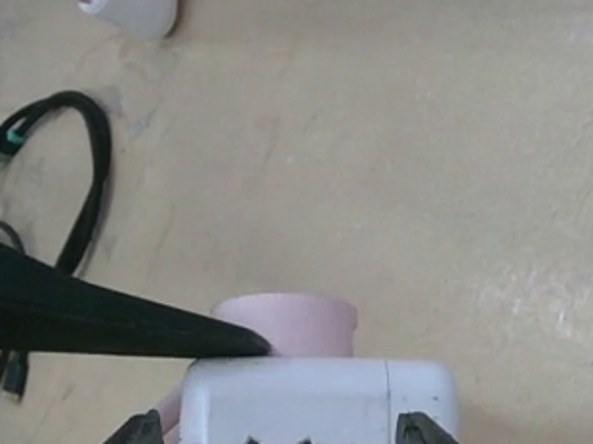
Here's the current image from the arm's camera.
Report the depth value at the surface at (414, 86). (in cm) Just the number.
33.1
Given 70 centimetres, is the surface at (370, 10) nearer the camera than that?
yes
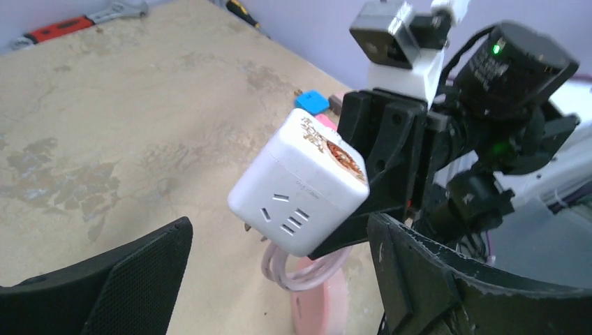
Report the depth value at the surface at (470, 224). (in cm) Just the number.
44.7
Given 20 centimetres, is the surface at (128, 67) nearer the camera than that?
no
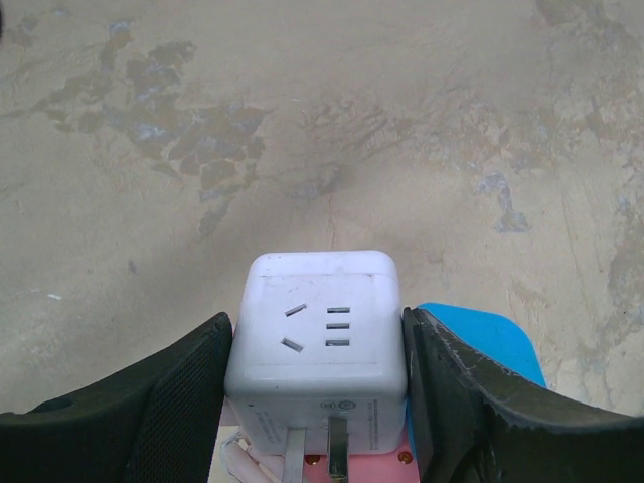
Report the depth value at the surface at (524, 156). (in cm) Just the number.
37.4
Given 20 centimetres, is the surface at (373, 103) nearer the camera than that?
no
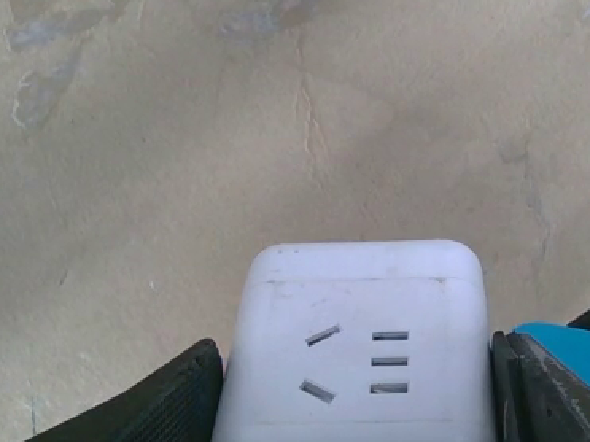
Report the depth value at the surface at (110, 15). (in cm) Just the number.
25.7
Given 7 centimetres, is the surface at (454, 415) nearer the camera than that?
no
